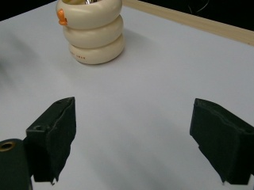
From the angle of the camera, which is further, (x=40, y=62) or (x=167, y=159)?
(x=40, y=62)

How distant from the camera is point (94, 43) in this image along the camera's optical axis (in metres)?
0.266

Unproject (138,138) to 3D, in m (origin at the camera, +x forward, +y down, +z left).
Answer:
(0.203, 0.051, -0.013)

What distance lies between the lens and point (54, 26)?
0.421m

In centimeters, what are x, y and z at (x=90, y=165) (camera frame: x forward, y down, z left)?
(18.4, 7.7, 4.0)

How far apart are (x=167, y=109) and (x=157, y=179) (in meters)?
0.087

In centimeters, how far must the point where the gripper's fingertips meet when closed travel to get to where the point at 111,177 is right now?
10.2

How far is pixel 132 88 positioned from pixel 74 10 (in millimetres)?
137

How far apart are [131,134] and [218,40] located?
25.2 centimetres

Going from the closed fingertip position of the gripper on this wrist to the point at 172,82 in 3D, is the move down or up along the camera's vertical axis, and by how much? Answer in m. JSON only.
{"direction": "up", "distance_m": 0.025}

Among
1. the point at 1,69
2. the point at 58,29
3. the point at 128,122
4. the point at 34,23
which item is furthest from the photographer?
the point at 34,23

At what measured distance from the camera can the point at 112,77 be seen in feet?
0.909

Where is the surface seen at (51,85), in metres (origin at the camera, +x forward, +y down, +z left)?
(0.277, -0.016, 0.125)

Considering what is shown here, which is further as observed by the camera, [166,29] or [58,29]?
[58,29]

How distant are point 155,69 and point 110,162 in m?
0.161

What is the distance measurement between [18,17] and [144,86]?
1.523 ft

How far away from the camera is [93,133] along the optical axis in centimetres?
21.1

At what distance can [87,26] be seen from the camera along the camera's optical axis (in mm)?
245

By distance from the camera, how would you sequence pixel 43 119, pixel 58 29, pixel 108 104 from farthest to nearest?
pixel 58 29 → pixel 108 104 → pixel 43 119

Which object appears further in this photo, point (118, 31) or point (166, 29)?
point (166, 29)

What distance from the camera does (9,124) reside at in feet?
0.754

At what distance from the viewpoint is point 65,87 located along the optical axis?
27.0cm

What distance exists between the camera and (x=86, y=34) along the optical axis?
0.255 m

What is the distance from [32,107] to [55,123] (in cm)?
21.0

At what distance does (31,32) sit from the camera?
40.8 cm

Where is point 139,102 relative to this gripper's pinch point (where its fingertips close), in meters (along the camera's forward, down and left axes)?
(0.125, 0.004, -0.015)

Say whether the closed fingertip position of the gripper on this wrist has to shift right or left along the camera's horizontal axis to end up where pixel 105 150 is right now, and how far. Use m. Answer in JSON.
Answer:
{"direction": "left", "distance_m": 0.026}
